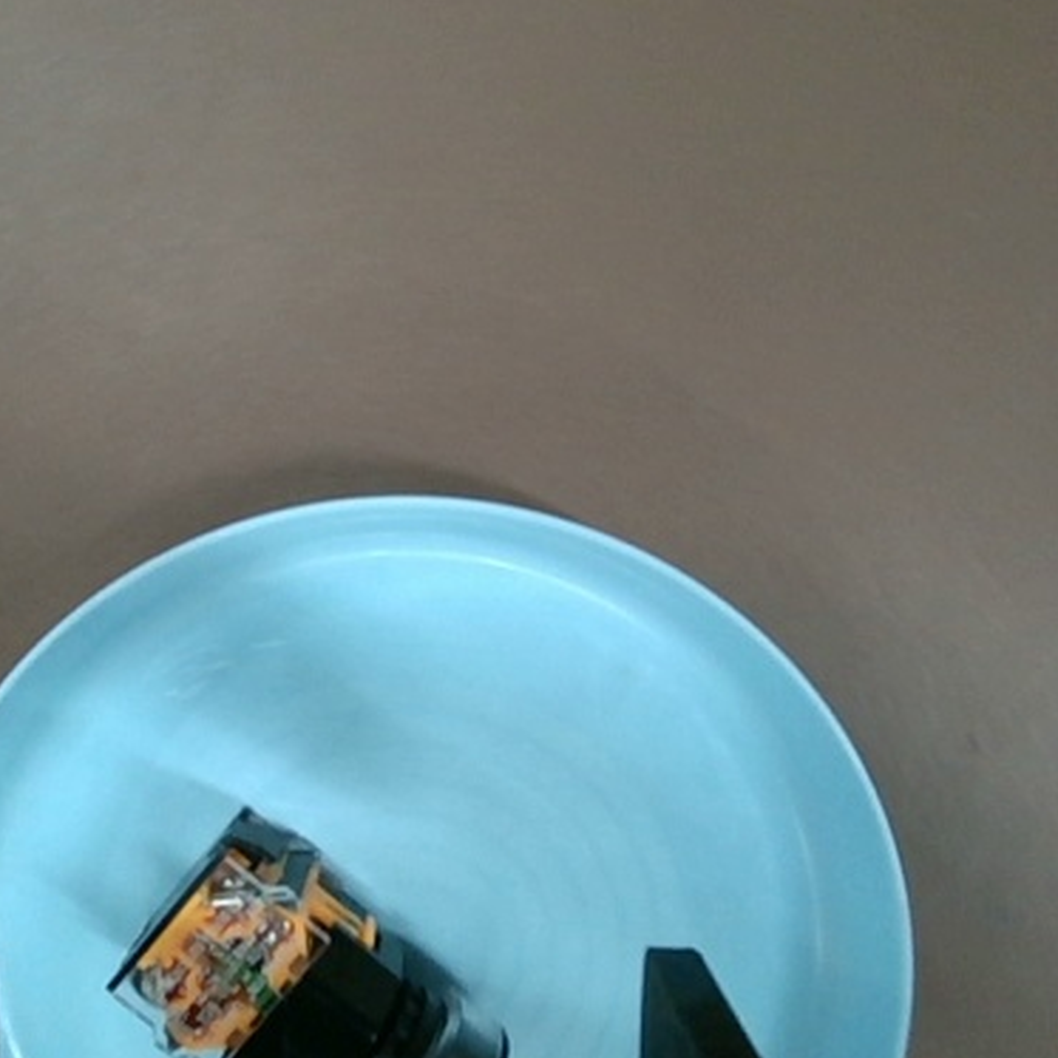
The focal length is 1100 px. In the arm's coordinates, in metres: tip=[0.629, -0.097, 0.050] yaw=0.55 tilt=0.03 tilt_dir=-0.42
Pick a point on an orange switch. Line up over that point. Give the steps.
Orange switch: at (304, 1002)
Where the gripper would land: (325, 919)
Offset right in the image: about -0.004 m
Offset up in the image: about -0.013 m
Image right, in the arm's axes = (cos(yaw), sin(yaw)) = (cos(0.55), sin(0.55)) = (0.853, 0.523)
Image up, in the arm's axes = (-sin(yaw), cos(yaw)) = (-0.523, 0.853)
Move = offset right * image right + offset up * image up = -0.004 * (0.853, 0.523) + (-0.013) * (-0.523, 0.853) = (0.003, -0.013) m
New position = tip + move = (0.629, -0.097) + (0.003, -0.013) = (0.632, -0.110) m
Length of the move = sqrt(0.003^2 + (-0.013)^2) = 0.013 m
Already lined up (within 0.02 m)? 0.013 < 0.02, so yes
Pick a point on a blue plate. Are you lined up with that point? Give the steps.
Blue plate: at (460, 665)
Where the gripper would land: (325, 919)
Offset right in the image: about 0.026 m
Offset up in the image: about 0.043 m
Image right, in the arm's axes = (cos(yaw), sin(yaw)) = (cos(0.55), sin(0.55)) = (0.853, 0.523)
Image up, in the arm's axes = (-sin(yaw), cos(yaw)) = (-0.523, 0.853)
Move = offset right * image right + offset up * image up = 0.026 * (0.853, 0.523) + 0.043 * (-0.523, 0.853) = (0.000, 0.050) m
New position = tip + move = (0.629, -0.097) + (0.000, 0.050) = (0.629, -0.047) m
Length of the move = sqrt(0.000^2 + 0.050^2) = 0.050 m
Lined up (within 0.02 m)? 0.050 >= 0.02, so no
